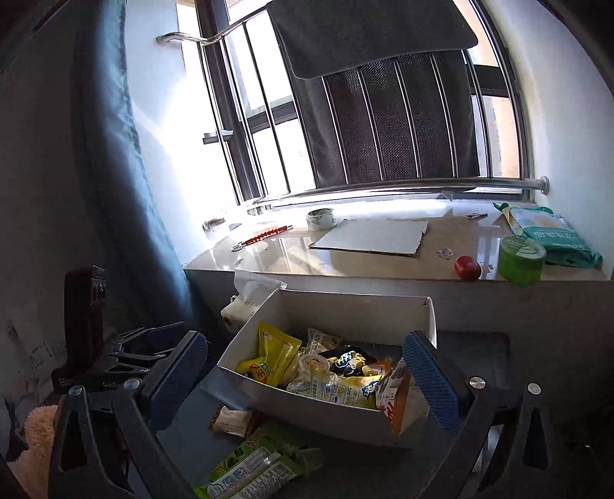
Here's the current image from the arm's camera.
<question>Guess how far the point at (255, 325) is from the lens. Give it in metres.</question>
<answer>0.396</answer>
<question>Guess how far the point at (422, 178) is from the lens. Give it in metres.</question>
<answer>0.664</answer>
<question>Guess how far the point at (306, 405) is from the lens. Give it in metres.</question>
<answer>0.242</answer>
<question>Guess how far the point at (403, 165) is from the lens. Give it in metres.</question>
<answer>0.680</answer>
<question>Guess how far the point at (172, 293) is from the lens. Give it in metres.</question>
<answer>0.615</answer>
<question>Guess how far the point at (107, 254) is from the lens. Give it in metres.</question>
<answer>0.537</answer>
